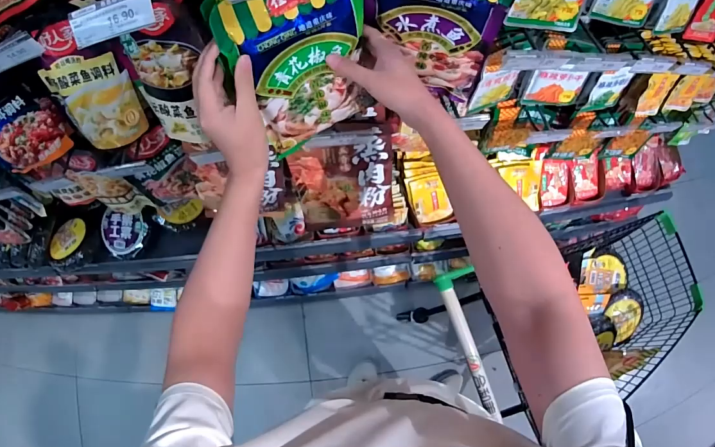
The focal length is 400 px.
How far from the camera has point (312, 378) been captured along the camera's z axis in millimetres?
1709

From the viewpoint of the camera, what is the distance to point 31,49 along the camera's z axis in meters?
0.299

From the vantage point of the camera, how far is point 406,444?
345 mm

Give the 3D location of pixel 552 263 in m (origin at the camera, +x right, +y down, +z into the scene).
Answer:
(0.183, 0.040, 0.337)

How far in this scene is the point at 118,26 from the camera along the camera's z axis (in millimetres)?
295

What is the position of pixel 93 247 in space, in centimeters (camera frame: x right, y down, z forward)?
(-87.1, 9.5, 109.8)

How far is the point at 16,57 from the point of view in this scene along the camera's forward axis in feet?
0.975

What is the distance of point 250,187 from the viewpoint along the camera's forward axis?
1.419 feet

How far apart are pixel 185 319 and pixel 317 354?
142.9 cm

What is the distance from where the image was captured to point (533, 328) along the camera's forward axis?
319 mm

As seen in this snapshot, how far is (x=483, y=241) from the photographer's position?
0.381 metres

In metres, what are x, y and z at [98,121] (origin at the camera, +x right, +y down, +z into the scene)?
(-0.421, -0.159, 0.526)

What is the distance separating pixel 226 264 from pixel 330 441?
22.7cm

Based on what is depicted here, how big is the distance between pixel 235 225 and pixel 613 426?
1.388 feet

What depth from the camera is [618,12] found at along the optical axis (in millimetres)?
419

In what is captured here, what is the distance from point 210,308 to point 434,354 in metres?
1.484
